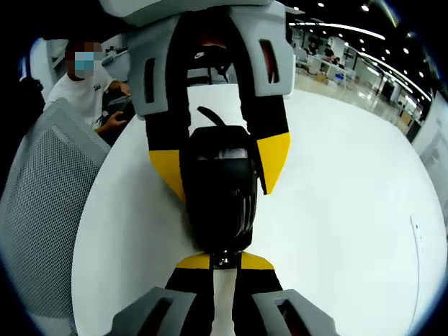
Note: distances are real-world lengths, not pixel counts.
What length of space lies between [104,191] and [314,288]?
0.271 metres

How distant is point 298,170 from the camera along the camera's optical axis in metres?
0.178

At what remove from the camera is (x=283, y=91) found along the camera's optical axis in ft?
0.238

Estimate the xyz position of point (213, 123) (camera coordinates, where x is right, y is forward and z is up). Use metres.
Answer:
(-0.017, 0.246, 0.074)

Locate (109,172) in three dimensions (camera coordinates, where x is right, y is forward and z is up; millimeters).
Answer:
(-170, 182, -5)

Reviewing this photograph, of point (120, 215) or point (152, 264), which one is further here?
point (120, 215)

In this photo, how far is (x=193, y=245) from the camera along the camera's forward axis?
4.94 inches

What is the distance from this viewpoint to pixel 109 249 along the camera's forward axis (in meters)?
0.115

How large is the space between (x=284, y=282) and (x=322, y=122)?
11.57 inches

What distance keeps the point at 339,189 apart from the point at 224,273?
0.171 m

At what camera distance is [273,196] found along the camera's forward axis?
15.6 cm

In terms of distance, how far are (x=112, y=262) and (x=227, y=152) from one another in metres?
0.164

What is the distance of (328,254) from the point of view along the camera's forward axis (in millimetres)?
110

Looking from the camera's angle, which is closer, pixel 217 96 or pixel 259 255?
pixel 259 255

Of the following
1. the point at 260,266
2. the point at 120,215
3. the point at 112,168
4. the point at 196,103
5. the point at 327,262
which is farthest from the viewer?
the point at 196,103

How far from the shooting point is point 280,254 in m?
0.117

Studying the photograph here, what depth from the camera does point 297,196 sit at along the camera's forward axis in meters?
0.155

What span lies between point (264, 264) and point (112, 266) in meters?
0.152

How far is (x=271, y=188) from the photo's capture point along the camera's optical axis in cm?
10.2

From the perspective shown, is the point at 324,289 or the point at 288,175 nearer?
the point at 324,289

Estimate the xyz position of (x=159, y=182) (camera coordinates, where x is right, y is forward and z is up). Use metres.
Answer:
(-0.076, 0.171, -0.016)

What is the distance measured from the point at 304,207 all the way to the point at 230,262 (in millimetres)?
99

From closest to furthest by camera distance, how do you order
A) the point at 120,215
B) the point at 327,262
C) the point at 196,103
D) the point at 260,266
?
the point at 260,266 < the point at 327,262 < the point at 120,215 < the point at 196,103
